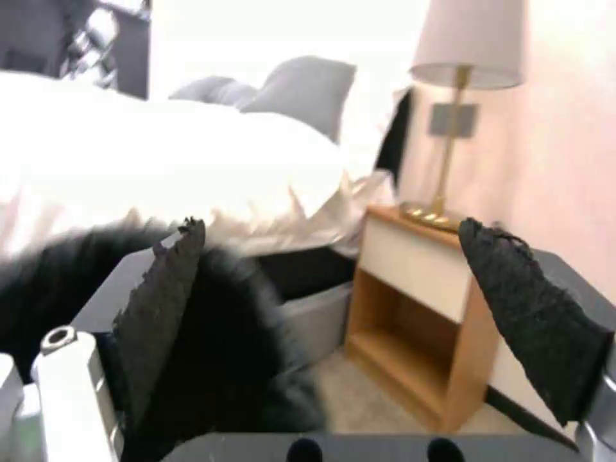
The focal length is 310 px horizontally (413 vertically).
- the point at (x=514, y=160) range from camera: 1.038m
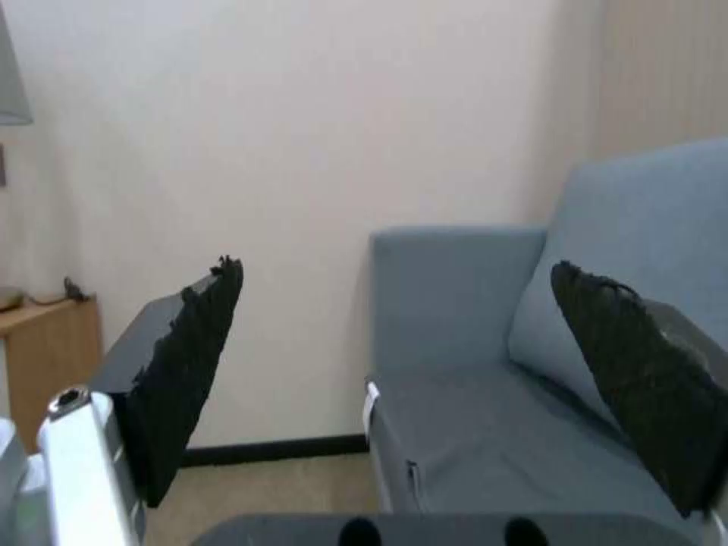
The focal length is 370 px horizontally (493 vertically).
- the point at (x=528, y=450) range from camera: 0.613m
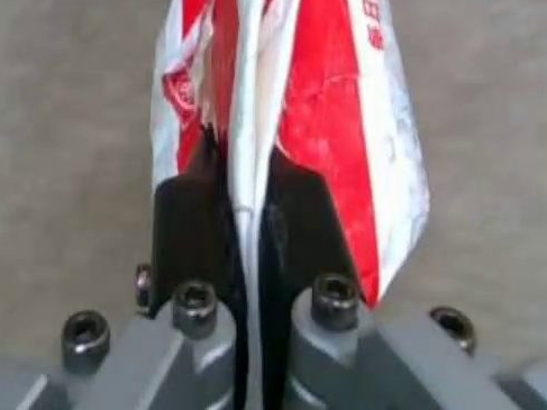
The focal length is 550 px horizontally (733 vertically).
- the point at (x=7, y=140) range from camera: 0.215m
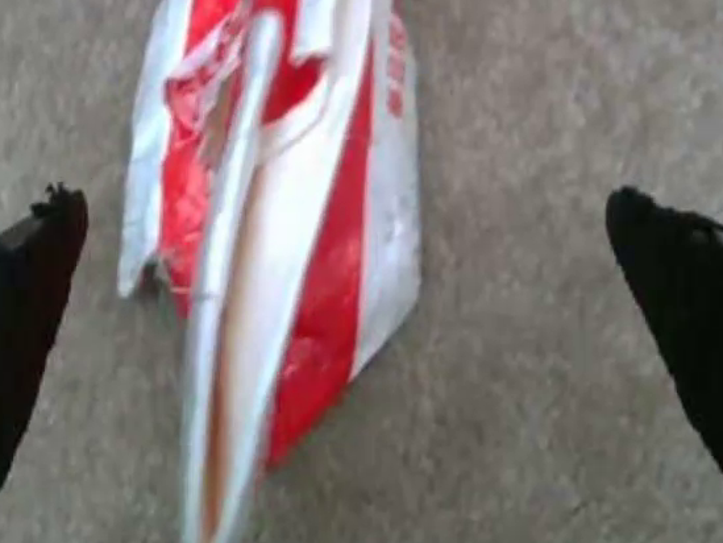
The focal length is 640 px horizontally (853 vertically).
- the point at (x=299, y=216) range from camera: 0.104m
